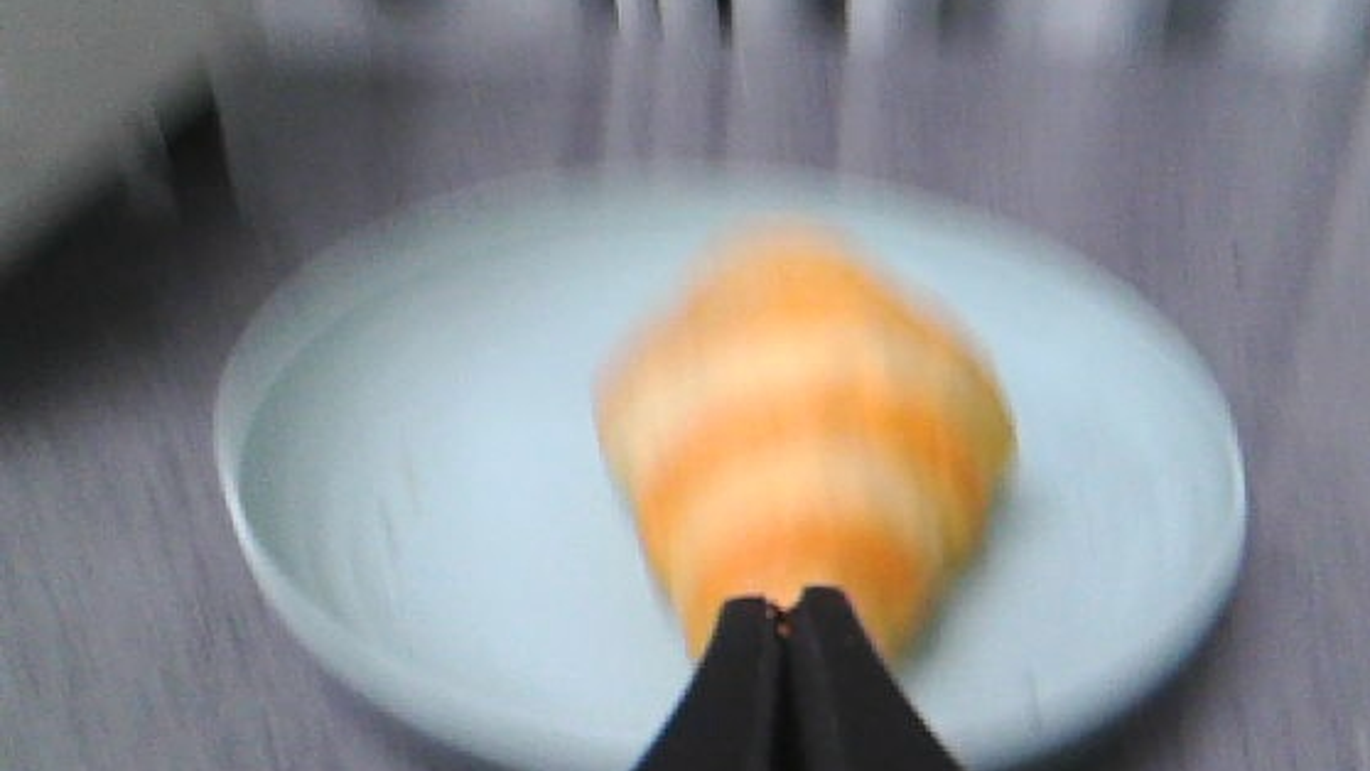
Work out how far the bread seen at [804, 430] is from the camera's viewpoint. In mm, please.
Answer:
213 millimetres
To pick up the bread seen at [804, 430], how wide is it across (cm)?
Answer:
7.8 centimetres
